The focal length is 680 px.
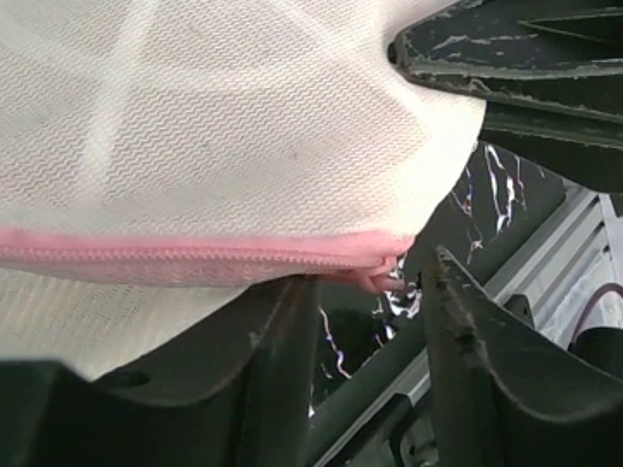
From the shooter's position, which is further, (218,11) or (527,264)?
(527,264)

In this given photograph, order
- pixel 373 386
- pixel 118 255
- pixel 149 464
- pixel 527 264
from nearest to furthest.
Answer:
pixel 149 464 < pixel 118 255 < pixel 373 386 < pixel 527 264

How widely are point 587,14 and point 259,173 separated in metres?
0.090

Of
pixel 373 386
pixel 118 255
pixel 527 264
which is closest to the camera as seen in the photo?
pixel 118 255

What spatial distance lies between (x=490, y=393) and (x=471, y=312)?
29 millimetres

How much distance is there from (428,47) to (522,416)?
0.334ft

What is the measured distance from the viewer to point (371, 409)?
17.63 inches

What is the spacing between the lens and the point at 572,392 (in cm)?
7.4

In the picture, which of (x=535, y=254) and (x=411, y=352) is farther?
(x=535, y=254)

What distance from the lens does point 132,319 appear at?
0.155 meters

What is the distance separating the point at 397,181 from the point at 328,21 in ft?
0.130

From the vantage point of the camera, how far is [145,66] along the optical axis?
0.142m

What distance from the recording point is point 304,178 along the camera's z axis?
0.139 m

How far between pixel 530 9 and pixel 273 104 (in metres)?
0.073

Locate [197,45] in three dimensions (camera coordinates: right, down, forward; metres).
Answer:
(-0.024, -0.040, 0.144)

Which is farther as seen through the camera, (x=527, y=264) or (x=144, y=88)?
(x=527, y=264)

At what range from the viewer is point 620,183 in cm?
17.6

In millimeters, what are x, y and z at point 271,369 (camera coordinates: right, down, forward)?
(-6, 20, 103)

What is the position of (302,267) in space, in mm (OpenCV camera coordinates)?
(-1, 7, 137)

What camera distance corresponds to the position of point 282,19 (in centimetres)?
14.6

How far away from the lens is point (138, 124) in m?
0.140

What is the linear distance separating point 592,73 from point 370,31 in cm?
5.1

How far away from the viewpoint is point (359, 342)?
0.429m
